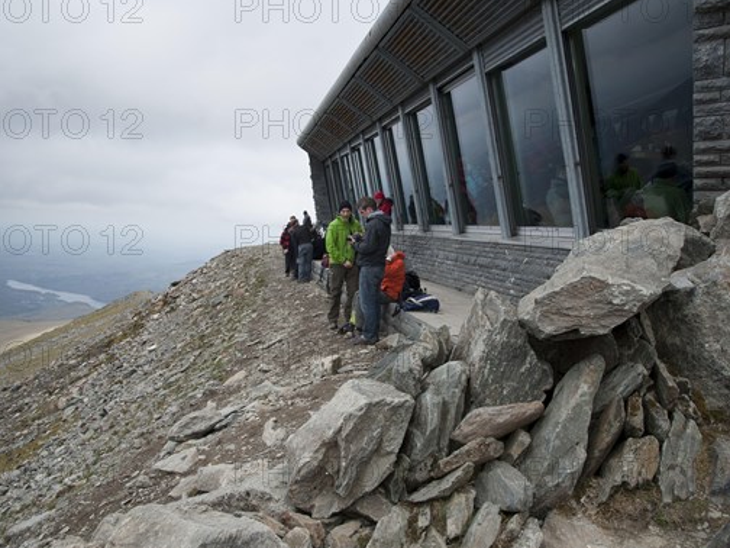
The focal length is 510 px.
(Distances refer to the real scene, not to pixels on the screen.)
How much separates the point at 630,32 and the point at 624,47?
170mm

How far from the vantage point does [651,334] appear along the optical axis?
14.2ft

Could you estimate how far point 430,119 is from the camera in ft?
39.3

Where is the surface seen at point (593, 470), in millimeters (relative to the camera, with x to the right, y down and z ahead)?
(1762, 1515, 3849)

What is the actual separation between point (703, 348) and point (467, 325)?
79.1 inches

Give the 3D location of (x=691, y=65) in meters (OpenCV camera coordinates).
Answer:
(3.65, -2.32, 5.58)

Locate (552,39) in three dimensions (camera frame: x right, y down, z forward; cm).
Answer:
(264, -328, 708)

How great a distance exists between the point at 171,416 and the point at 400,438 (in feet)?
20.0

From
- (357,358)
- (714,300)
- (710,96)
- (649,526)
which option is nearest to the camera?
(649,526)

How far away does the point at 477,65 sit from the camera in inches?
354

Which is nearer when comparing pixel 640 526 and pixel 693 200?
pixel 640 526

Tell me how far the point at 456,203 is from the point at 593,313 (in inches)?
298

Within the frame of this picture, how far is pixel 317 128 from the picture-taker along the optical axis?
2105 cm

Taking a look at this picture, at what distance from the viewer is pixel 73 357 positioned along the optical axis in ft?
67.8

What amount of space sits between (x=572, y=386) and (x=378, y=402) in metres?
1.56

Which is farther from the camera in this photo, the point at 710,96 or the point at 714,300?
the point at 710,96

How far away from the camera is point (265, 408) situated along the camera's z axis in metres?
6.64

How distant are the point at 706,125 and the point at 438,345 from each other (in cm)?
371

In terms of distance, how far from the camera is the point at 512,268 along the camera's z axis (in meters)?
9.12

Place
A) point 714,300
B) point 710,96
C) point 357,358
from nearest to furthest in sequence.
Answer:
point 714,300, point 710,96, point 357,358

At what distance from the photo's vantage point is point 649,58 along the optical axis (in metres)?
6.11

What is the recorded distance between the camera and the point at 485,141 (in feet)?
31.8
